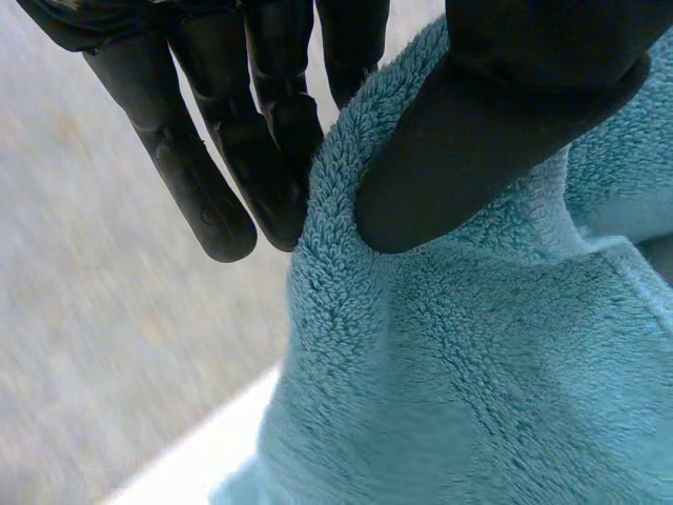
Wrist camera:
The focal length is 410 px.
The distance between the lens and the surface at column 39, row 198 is 49.2 centimetres.
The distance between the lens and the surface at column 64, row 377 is 50.0 centimetres.
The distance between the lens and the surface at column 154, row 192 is 53.4 centimetres.
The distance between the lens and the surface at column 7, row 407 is 48.1 centimetres.
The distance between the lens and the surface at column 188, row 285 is 54.8 centimetres.
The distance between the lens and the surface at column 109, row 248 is 51.7 centimetres.
